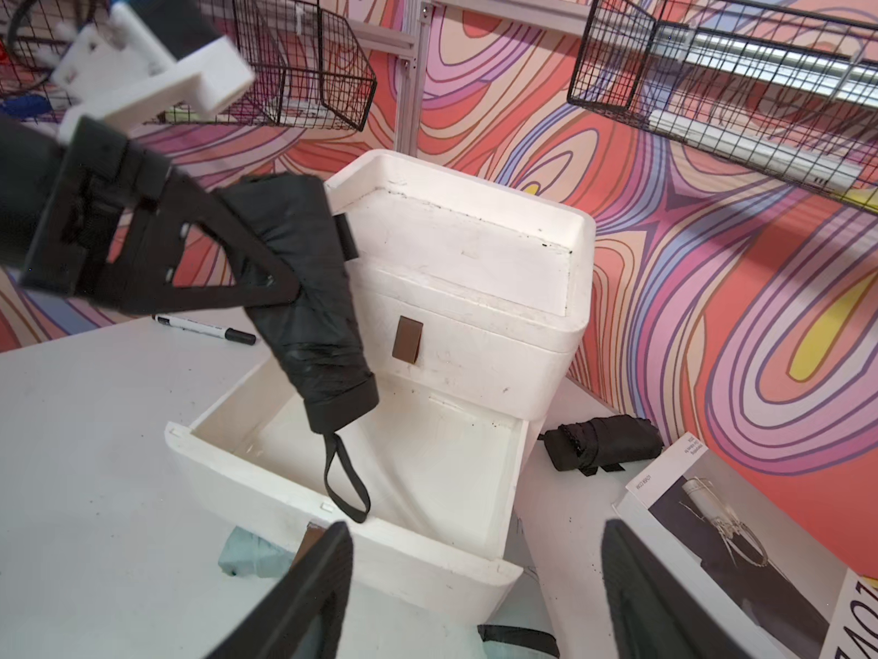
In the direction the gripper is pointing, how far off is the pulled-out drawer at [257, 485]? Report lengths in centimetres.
12.5 cm
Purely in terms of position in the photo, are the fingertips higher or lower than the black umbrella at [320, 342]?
Lower
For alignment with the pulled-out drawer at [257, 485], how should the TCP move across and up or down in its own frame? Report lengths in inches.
6.3 in left; 4.8 in down
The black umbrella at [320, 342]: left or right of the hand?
Left
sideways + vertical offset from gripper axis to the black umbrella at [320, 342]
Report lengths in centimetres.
10.9 cm left; 2.9 cm down
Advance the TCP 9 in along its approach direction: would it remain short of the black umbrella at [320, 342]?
No
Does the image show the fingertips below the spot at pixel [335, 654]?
No
